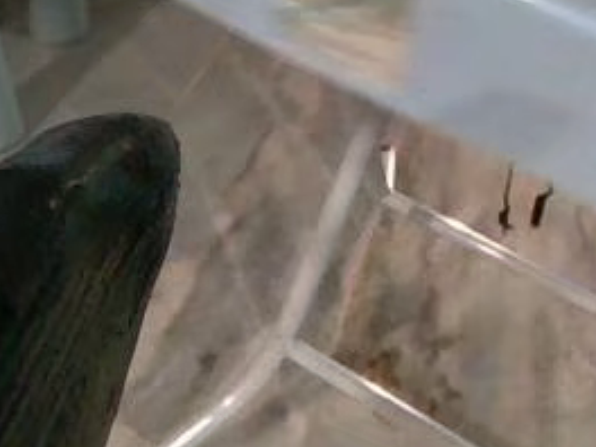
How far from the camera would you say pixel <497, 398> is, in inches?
The depth is 37.6 in.

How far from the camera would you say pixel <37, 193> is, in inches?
The depth is 3.1 in.

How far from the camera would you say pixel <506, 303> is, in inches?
The depth is 40.9 in.

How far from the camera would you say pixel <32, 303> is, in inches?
The depth is 2.8 in.

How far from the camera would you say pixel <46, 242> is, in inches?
The depth is 2.9 in.

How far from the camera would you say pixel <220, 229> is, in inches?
The depth is 43.8 in.

